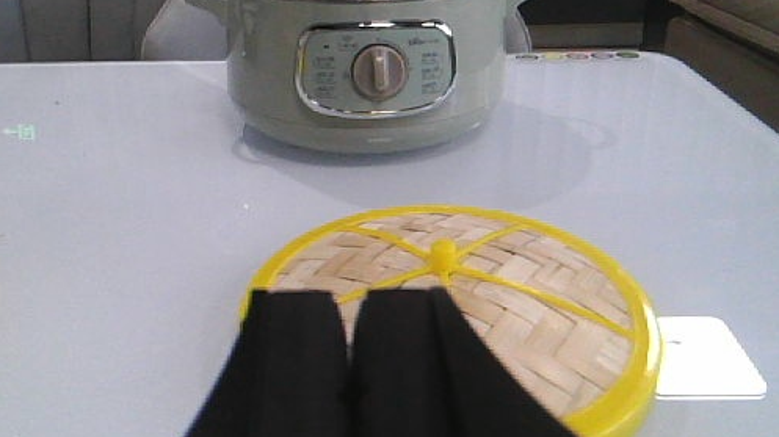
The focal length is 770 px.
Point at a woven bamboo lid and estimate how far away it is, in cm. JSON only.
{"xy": [568, 321], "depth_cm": 38.2}
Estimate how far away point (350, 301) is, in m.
0.377
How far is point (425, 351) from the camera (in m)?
0.101
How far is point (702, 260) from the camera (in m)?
0.486
